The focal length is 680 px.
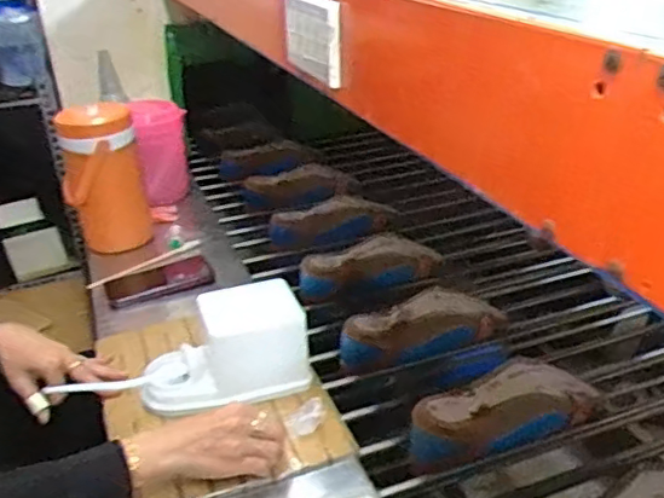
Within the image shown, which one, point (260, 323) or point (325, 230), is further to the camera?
point (325, 230)

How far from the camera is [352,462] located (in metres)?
0.72

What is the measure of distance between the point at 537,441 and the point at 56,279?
3.592 feet

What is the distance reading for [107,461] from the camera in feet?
2.05

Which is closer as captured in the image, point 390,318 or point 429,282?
point 390,318

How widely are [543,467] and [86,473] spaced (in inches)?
19.60

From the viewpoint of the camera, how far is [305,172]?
4.559ft

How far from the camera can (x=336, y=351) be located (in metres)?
0.90

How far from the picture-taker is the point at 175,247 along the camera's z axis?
1106 mm

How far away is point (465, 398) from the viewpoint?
0.77m

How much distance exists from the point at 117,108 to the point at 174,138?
16.4 cm

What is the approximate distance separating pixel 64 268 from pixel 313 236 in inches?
23.07

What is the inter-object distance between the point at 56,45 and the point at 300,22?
97.8 cm

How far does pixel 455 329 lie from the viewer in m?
0.94

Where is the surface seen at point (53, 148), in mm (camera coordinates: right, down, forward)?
(-534, -194, 1303)

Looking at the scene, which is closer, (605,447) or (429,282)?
(605,447)

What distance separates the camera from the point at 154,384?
30.18 inches

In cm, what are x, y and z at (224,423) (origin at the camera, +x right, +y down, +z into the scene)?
(-10.4, 16.9, 65.7)

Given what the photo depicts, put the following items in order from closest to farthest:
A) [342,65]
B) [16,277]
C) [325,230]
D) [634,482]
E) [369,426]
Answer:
[342,65] < [634,482] < [369,426] < [325,230] < [16,277]

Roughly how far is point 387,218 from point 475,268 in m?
0.20

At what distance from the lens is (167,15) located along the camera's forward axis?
1.44 metres

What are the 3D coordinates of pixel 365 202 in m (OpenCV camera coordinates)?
(0.066, -0.091, 1.329)

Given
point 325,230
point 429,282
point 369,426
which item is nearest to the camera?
point 369,426
